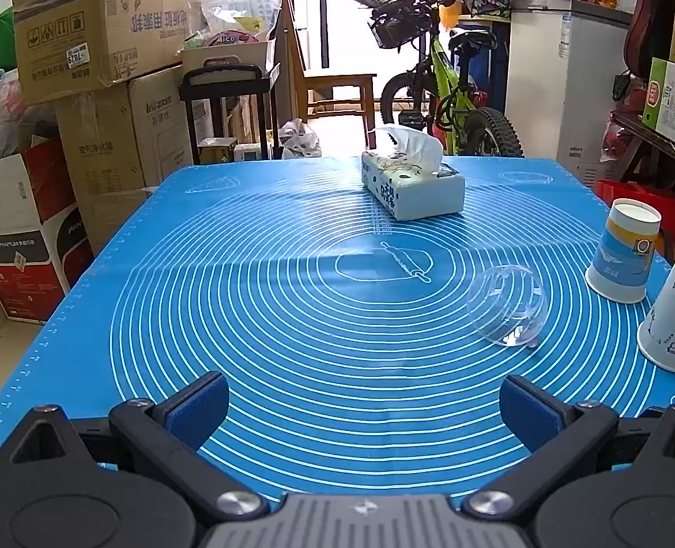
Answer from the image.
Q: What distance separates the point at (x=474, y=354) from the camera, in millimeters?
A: 311 millimeters.
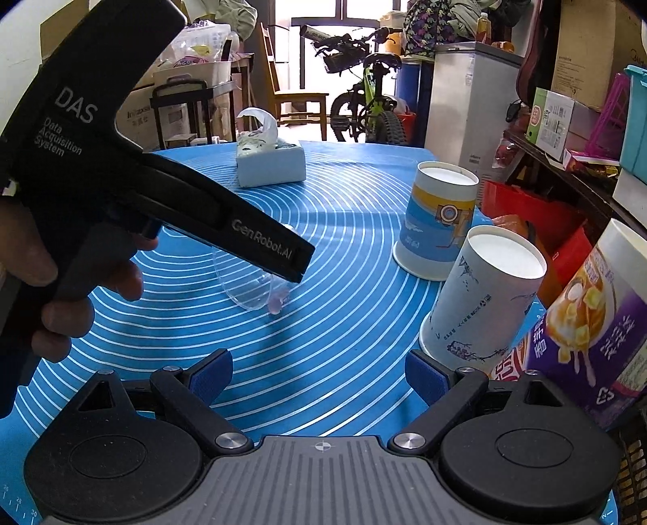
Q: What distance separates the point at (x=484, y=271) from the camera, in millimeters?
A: 135 millimeters.
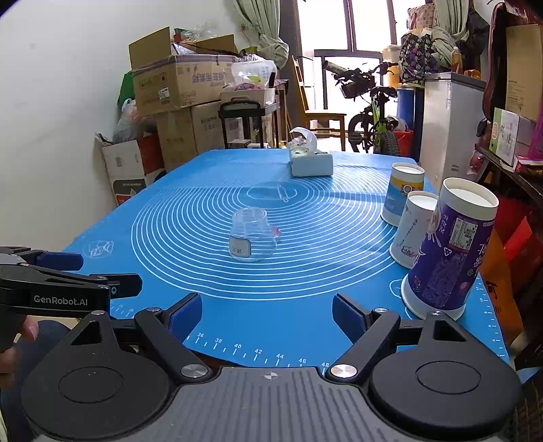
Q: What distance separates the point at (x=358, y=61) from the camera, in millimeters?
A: 2365 millimeters.
